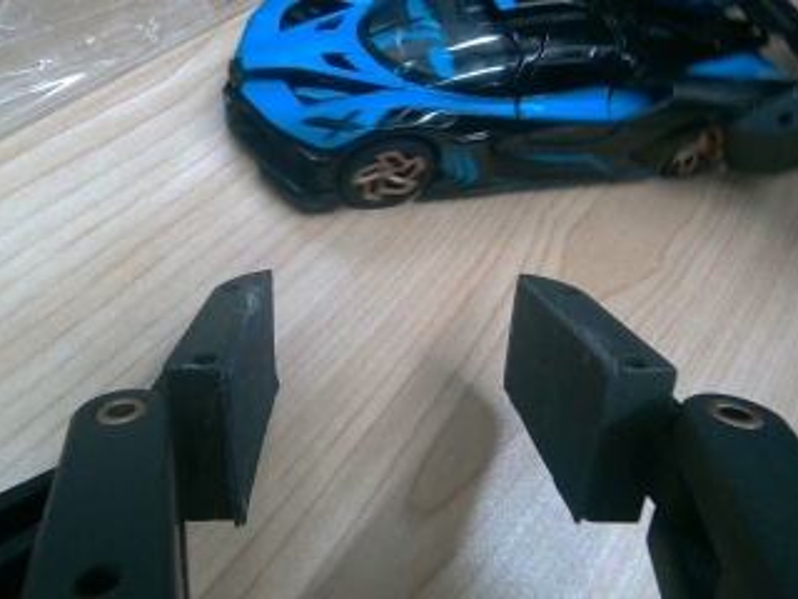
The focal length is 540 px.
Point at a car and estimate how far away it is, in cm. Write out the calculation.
Pixel: (400, 101)
Edges: (228, 104), (756, 104)
Size in the image = 756 − 228 = 528 px
Physical size ≈ 12.9 cm
Depth = focal length × physical size / size in the image = 540 × 12.9 / 528 = 13.2 cm
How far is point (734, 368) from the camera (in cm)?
12.5
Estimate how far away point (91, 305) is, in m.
0.112
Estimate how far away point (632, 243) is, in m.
0.140
